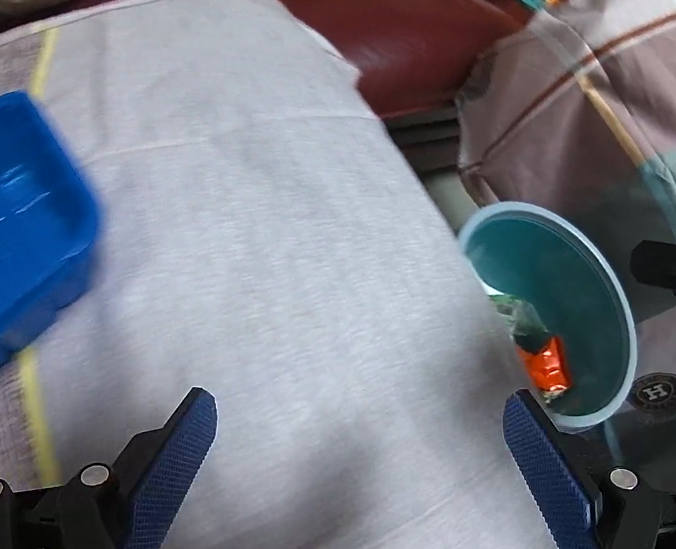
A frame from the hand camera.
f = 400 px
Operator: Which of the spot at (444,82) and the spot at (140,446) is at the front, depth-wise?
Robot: It looks like the spot at (140,446) is nearer.
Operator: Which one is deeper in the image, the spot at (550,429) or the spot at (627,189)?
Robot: The spot at (627,189) is more distant.
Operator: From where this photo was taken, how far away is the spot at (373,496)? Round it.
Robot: It's about 16 centimetres away.
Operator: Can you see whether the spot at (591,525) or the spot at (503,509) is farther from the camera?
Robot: I think the spot at (503,509).
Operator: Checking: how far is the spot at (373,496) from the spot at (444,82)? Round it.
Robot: About 60 centimetres, straight-line.
